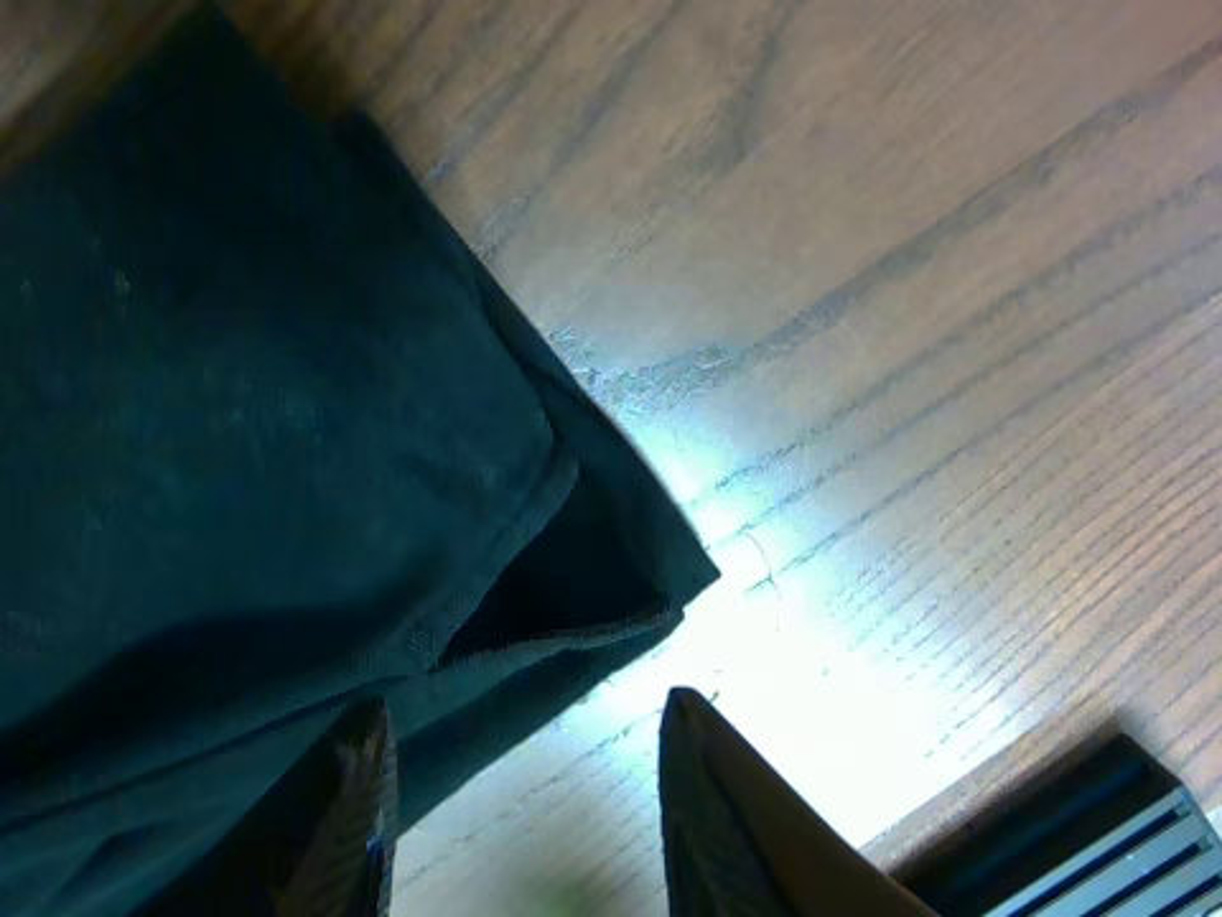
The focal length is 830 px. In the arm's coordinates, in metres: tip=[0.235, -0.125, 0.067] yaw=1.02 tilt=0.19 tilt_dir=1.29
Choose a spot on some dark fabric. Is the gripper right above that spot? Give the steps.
Dark fabric: pixel (192, 482)
Where the gripper would land: (452, 480)
Gap right in the picture ≈ -0.050 m
Gap up in the picture ≈ 0.003 m
Picture right, in the arm's axes = (cos(yaw), sin(yaw)) = (cos(1.02), sin(1.02)) = (0.523, 0.852)
Picture up, in the arm's axes = (-sin(yaw), cos(yaw)) = (-0.852, 0.523)
Move = gap right × picture right + gap up × picture up = -0.050 × (0.523, 0.852) + 0.003 × (-0.852, 0.523) = (-0.029, -0.041) m
New position = tip + move = (0.235, -0.125) + (-0.029, -0.041) = (0.206, -0.166) m
Length of the move = √((-0.029)² + (-0.041)²) = 0.050 m
Lined up (within 0.02 m)? 0.050 ≥ 0.02, so no
